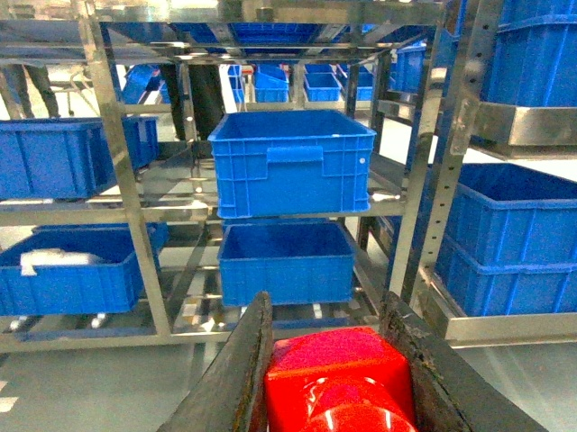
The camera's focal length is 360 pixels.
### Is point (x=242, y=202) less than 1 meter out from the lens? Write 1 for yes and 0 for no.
1

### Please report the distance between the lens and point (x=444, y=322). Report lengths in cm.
Approx. 100.8 centimeters.

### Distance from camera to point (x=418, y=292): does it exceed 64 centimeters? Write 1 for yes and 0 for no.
1

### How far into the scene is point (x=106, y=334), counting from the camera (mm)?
Approx. 1054 millimeters.

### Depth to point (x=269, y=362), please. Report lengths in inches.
Approx. 3.1 inches.

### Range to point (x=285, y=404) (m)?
Approx. 0.076 meters.

